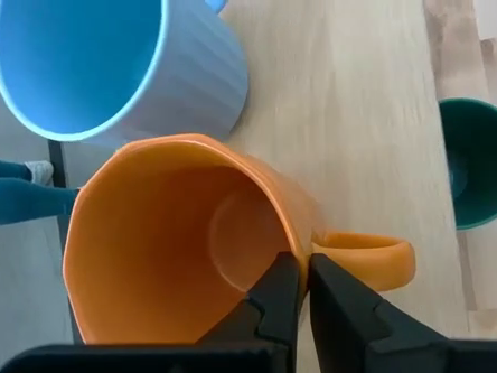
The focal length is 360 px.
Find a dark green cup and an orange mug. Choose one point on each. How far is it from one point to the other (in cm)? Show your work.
Dark green cup: at (485, 141), depth: about 24.6 cm
Orange mug: at (189, 214), depth: about 16.4 cm
Offset across the image: about 18.9 cm
Depth offset = 24.6 - 16.4 = 8.2 cm
Straight-line distance = sqrt(offset across the image^2 + depth offset^2) = sqrt(18.9^2 + 8.2^2) = 20.6 cm
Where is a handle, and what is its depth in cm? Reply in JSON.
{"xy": [375, 257], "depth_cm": 11.7}
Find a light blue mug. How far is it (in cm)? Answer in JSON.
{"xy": [122, 72], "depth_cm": 20.3}
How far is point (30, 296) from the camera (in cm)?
157.9
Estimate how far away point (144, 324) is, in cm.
13.6
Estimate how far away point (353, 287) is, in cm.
8.1
